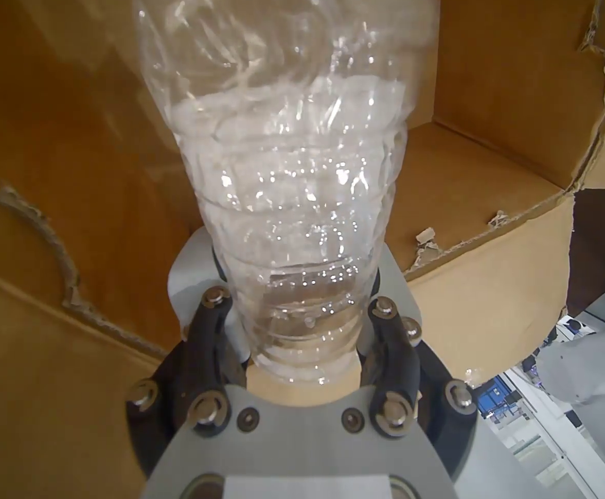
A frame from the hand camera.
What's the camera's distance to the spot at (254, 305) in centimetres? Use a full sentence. Relative to the camera, the spot at (254, 305) sits at a depth of 9.2 cm.
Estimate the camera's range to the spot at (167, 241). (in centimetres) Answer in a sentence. The camera's distance to the spot at (167, 241) comes out to 18.9 cm.
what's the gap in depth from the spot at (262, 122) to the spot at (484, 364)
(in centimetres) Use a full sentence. How much farther the spot at (484, 364) is than the spot at (262, 122) from the camera: 12.6 cm.
